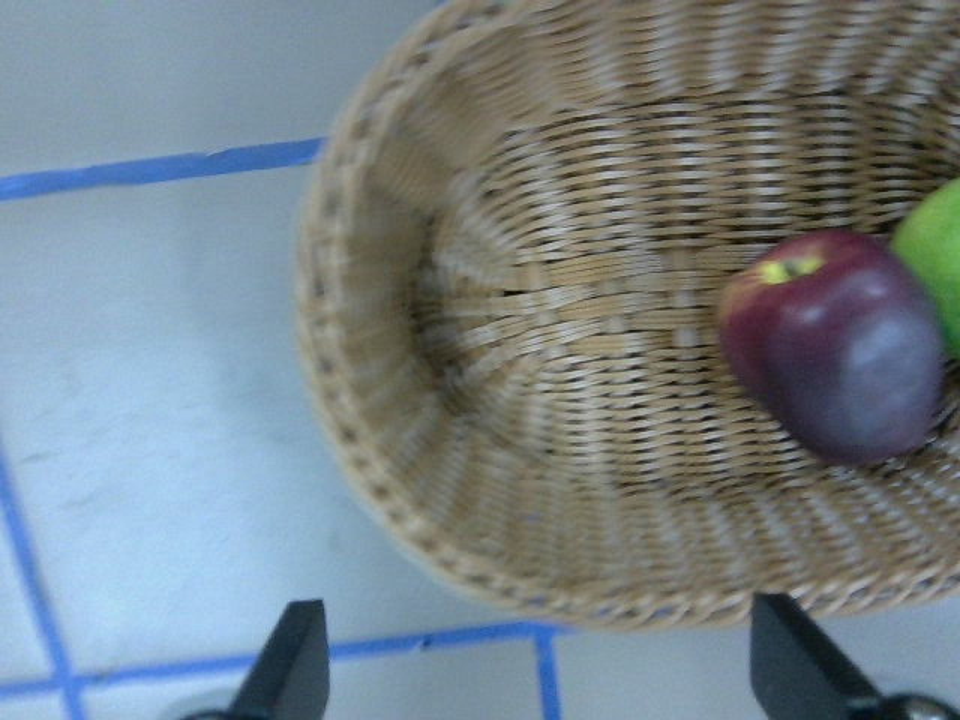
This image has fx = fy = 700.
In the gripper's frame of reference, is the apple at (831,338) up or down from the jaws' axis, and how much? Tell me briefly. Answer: Go 5.8 cm up.
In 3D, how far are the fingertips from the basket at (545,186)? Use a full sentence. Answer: The distance separating the basket at (545,186) from the fingertips is 18.3 cm.
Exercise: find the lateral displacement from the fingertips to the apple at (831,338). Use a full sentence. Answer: Laterally, the apple at (831,338) lies away from the gripper tips by 10.6 cm to the right.
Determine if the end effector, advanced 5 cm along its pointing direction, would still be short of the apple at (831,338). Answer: Yep.
